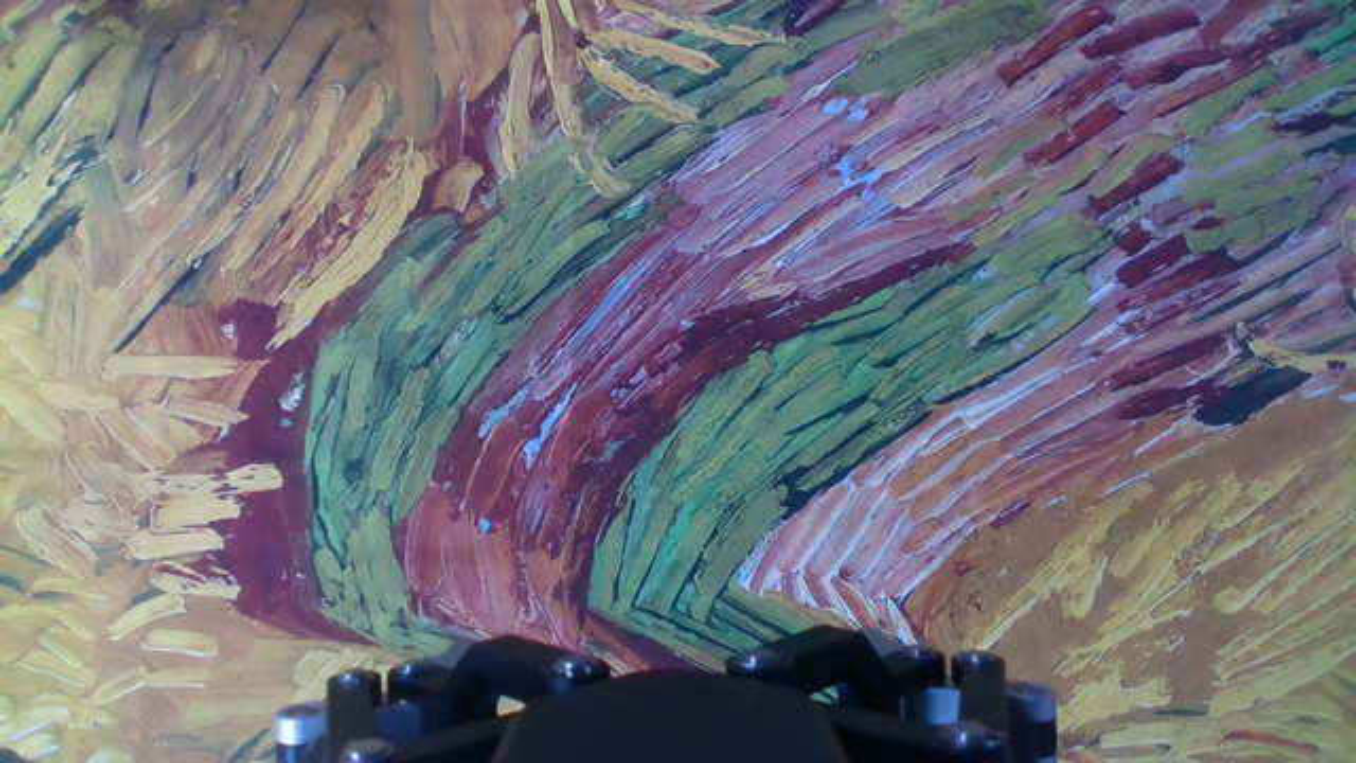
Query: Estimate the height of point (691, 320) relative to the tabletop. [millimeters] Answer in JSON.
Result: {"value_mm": 0}
